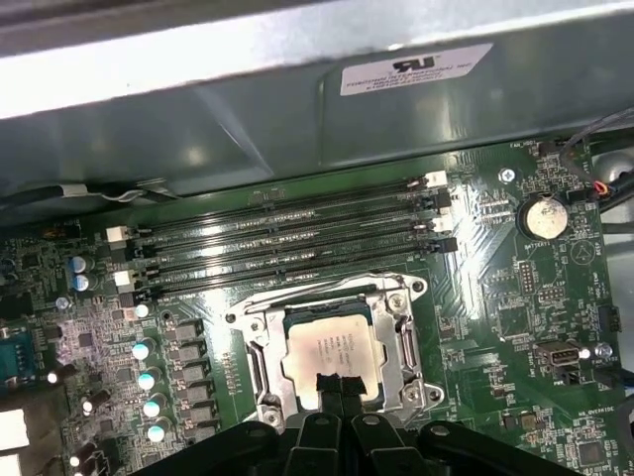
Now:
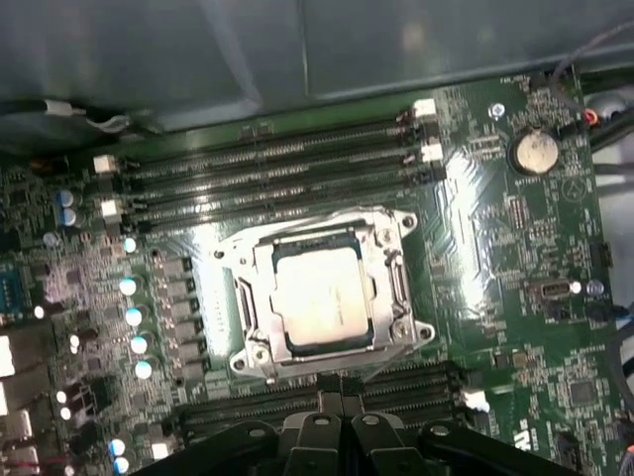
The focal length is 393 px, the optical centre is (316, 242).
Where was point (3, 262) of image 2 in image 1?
[16, 325]
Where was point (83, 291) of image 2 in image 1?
[95, 353]
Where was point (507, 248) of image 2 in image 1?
[516, 311]
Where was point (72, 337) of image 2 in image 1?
[85, 402]
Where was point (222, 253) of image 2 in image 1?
[233, 317]
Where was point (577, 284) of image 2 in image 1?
[585, 350]
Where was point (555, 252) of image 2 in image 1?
[563, 315]
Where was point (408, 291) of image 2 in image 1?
[418, 355]
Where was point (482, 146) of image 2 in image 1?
[492, 210]
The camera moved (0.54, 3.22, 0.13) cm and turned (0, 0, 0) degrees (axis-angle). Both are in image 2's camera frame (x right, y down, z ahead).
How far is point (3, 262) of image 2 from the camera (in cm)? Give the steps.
In image 1: (16, 325)
Lens distortion: small
Corrected for the turn = (16, 325) rotated by (0, 0, 0) degrees = (16, 325)
Disparity in y = 325 - 262 = 63 px
Pixels from centre = 325 - 242 = 83 px
Depth = (focal length * move down - pixels from centre * move ahead) / disparity = (393 * 3.22 - 83 * 0.13) / 63 = (1265.46 - 10.79) / 63 = 1254.67 / 63 = 19.9 cm
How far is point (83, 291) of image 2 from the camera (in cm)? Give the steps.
In image 1: (95, 353)
Lens distortion: small
Corrected for the turn = (95, 353) rotated by (0, 0, 0) degrees = (95, 353)
Disparity in y = 353 - 291 = 62 px
Pixels from centre = 353 - 242 = 111 px
Depth = (focal length * move down - pixels from centre * move ahead) / disparity = (393 * 3.22 - 111 * 0.13) / 62 = (1265.46 - 14.43) / 62 = 1251.03 / 62 = 20.2 cm
